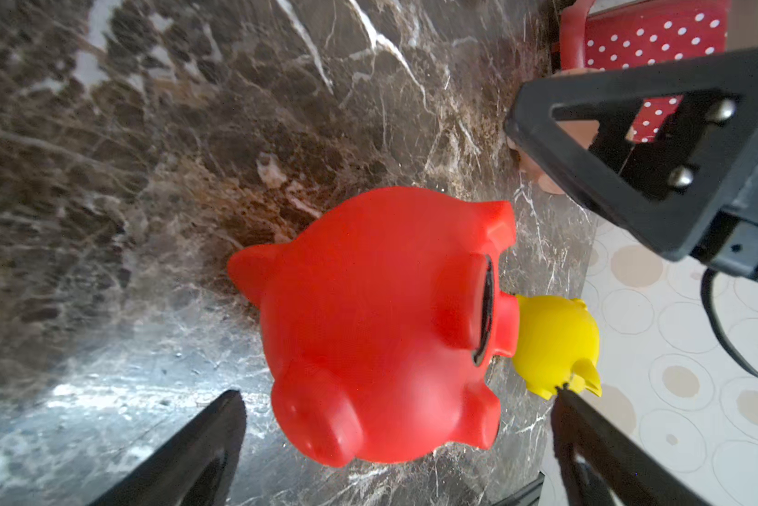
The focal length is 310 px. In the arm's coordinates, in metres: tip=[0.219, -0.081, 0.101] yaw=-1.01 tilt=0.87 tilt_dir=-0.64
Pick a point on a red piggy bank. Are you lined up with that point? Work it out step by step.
Red piggy bank: at (379, 329)
Where the gripper would land if it went straight down: (396, 407)
Offset right in the image ≈ -0.001 m
Offset up in the image ≈ 0.022 m
Image right, in the arm's axes = (cos(yaw), sin(yaw)) = (cos(-1.01), sin(-1.01)) = (0.532, -0.847)
Image up, in the arm's axes = (-sin(yaw), cos(yaw)) = (0.847, 0.532)
Move = offset right × image right + offset up × image up = -0.001 × (0.532, -0.847) + 0.022 × (0.847, 0.532) = (0.018, 0.013) m
New position = tip + move = (0.219, -0.081) + (0.018, 0.013) = (0.237, -0.068) m
Distance to move = √(0.018² + 0.013²) = 0.022 m
Lined up (within 0.02 m)? 0.022 ≥ 0.02, so no
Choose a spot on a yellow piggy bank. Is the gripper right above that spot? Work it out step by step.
Yellow piggy bank: at (556, 339)
Where the gripper would land if it went straight down: (396, 407)
Offset right in the image ≈ 0.321 m
Offset up in the image ≈ -0.121 m (measured in the arm's xy plane; from this camera angle, the point appears above the landing spot)
Image right, in the arm's axes = (cos(yaw), sin(yaw)) = (cos(-1.01), sin(-1.01)) = (0.532, -0.847)
Image up, in the arm's axes = (-sin(yaw), cos(yaw)) = (0.847, 0.532)
Move = offset right × image right + offset up × image up = 0.321 × (0.532, -0.847) + (-0.121) × (0.847, 0.532) = (0.068, -0.336) m
New position = tip + move = (0.219, -0.081) + (0.068, -0.336) = (0.287, -0.417) m
Distance to move = √(0.068² + (-0.336)²) = 0.343 m
Lined up (within 0.02 m)? 0.343 ≥ 0.02, so no
